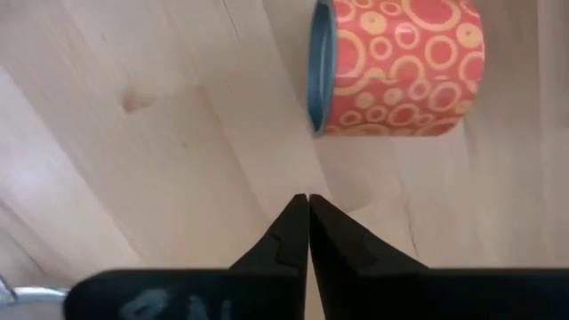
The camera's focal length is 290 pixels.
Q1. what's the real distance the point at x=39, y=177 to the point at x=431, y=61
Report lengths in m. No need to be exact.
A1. 0.21 m.

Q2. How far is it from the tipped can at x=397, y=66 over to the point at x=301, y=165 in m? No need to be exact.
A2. 0.09 m.

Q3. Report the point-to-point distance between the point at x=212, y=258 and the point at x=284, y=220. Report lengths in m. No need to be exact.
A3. 0.13 m.

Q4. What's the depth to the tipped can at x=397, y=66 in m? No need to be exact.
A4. 0.10 m.

